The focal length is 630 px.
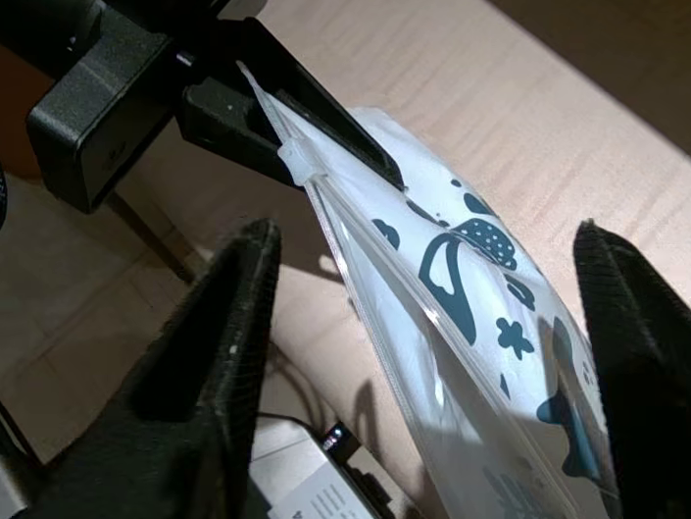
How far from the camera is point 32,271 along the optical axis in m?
1.302

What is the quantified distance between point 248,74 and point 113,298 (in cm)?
113.7

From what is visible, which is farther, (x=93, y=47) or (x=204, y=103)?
(x=204, y=103)

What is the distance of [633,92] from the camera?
31.8 centimetres

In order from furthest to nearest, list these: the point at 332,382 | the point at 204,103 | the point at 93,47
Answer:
the point at 332,382 → the point at 204,103 → the point at 93,47

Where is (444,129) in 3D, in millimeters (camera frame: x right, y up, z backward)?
(52, 68, -330)

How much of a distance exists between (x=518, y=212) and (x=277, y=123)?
0.159 m

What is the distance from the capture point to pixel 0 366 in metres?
1.244

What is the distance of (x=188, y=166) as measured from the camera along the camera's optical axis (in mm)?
353

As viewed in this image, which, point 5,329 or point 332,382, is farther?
point 5,329

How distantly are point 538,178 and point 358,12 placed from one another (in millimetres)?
143

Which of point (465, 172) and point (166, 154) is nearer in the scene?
point (465, 172)

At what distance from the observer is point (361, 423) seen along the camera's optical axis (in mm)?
303

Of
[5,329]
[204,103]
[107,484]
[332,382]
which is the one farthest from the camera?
[5,329]

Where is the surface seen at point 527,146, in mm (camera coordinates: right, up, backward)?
(94, 58, -319)

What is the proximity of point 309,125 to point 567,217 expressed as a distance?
0.162m

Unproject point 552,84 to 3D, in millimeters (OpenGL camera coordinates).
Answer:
(109, 92, -327)

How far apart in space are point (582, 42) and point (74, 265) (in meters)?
1.173

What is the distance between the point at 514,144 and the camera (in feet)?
1.052

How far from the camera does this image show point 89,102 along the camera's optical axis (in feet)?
0.550

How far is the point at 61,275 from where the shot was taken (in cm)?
128.5

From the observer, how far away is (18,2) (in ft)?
0.605

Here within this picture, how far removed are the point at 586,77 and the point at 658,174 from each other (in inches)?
2.52
